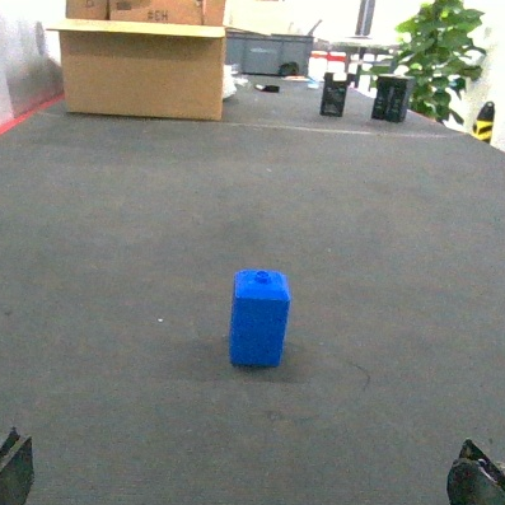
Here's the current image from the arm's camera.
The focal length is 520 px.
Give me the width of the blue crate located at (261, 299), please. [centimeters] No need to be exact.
about 5 centimeters
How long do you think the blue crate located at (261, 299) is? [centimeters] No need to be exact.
about 8 centimeters
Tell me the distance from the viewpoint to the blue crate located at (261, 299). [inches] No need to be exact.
about 16 inches
